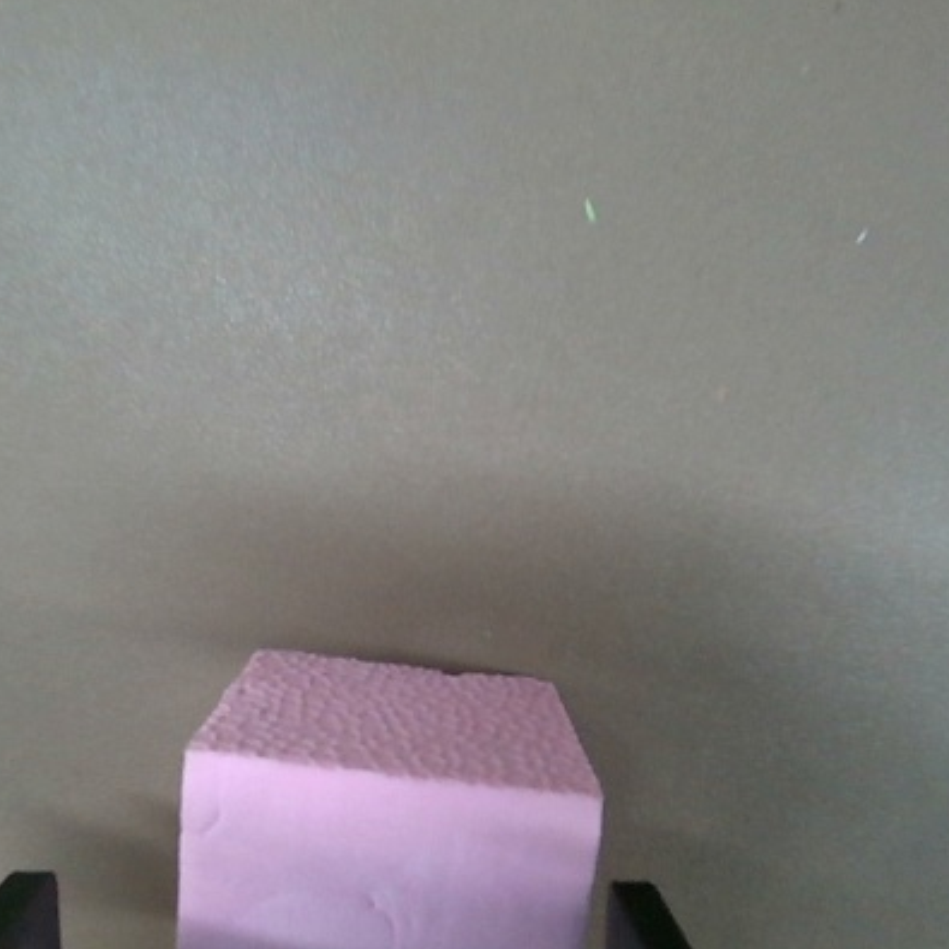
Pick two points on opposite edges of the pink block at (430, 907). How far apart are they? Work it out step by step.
Actual span ≈ 6.0 cm
Opposite edges: (177, 893), (588, 916)
Apparent span = √((588 - 177)² + (916 - 893)²) = 412 px
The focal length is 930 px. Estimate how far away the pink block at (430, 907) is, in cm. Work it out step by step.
Distance = focal length · actual span / apparent span = 930 · 6.0 / 412 = 13.5 cm
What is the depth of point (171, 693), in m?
0.19
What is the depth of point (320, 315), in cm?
17.8
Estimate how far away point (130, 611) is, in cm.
18.8
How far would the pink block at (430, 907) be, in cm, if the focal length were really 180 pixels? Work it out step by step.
Distance = focal length · actual span / apparent span = 180 · 6.0 / 412 = 2.6 cm
